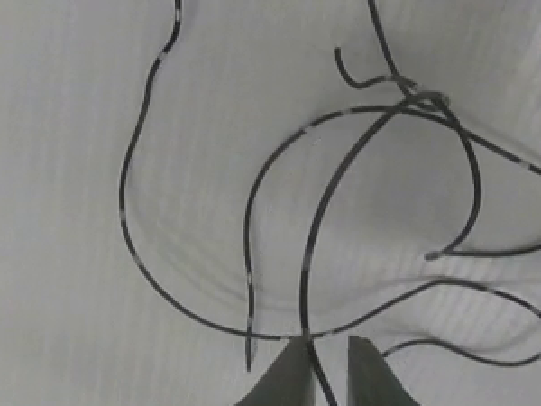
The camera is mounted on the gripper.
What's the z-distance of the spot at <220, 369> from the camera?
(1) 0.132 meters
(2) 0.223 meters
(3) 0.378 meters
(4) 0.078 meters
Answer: 2
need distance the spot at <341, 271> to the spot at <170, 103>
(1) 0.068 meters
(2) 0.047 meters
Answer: 1
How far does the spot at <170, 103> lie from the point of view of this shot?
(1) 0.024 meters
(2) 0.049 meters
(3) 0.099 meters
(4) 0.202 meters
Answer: 4
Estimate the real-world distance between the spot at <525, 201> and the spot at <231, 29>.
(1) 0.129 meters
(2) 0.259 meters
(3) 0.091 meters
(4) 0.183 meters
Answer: 3
